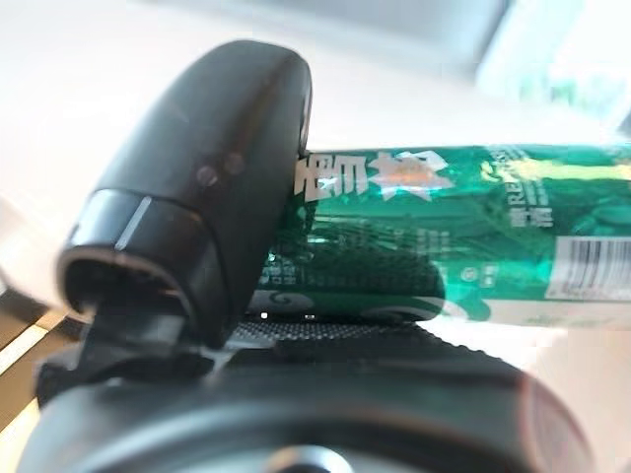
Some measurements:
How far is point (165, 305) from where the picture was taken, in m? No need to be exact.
0.05 metres.

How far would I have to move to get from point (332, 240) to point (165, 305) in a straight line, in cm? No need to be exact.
4 centimetres.

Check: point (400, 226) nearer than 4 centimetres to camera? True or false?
False.

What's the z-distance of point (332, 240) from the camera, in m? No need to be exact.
0.08 metres.

